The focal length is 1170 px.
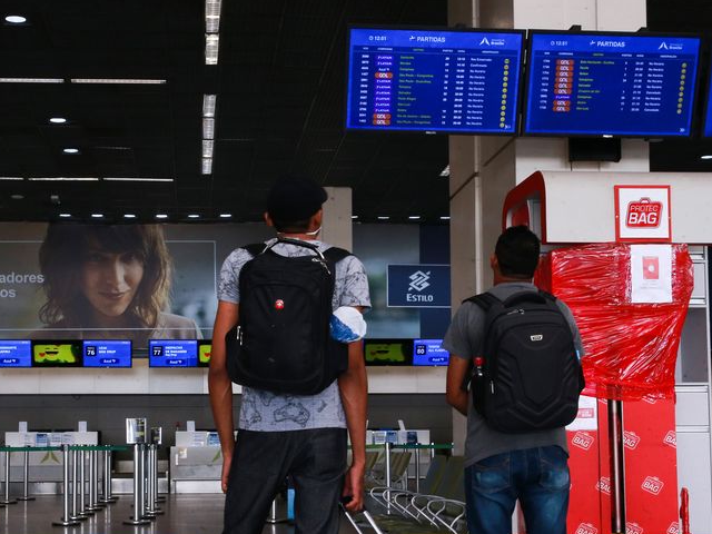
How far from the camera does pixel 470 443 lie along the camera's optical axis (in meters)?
4.29

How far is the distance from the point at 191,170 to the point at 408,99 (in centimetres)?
964

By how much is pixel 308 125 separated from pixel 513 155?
7.39 m

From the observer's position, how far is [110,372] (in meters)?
19.8

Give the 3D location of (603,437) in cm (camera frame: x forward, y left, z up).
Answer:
(591, -124, -86)

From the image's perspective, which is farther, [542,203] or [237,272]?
[542,203]

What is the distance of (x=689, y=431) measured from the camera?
607cm

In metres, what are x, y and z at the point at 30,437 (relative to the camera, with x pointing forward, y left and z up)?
(18.16, 5.15, -2.70)

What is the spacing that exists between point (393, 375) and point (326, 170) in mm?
5190

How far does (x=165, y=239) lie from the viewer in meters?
19.9

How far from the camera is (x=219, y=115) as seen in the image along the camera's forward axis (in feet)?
43.6

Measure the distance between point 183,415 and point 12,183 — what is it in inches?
213

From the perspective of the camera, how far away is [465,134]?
654cm

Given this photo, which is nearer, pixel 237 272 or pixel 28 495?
pixel 237 272

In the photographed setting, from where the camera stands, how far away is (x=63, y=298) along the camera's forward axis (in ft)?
64.2

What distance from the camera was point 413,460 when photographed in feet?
59.5

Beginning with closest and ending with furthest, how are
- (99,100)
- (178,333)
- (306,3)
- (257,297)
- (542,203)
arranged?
(257,297)
(542,203)
(306,3)
(99,100)
(178,333)

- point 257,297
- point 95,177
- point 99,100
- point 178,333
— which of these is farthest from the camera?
point 178,333

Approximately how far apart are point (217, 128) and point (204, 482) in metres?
6.81

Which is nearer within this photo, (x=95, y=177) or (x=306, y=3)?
(x=306, y=3)

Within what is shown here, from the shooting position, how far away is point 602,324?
5854 millimetres

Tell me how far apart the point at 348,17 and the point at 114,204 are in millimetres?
8746

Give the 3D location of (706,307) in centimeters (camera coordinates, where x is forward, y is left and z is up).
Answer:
(602, -178, -21)
